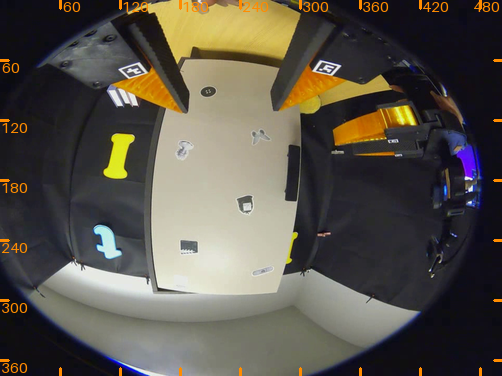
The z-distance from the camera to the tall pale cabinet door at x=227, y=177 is 0.359 m.
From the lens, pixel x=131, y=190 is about 0.724 m away.
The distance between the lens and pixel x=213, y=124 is 0.343 m.
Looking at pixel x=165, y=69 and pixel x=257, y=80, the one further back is pixel x=257, y=80.
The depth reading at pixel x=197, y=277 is 0.362 m.
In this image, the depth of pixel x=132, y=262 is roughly 0.730 m.
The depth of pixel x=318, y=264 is 1.108 m.
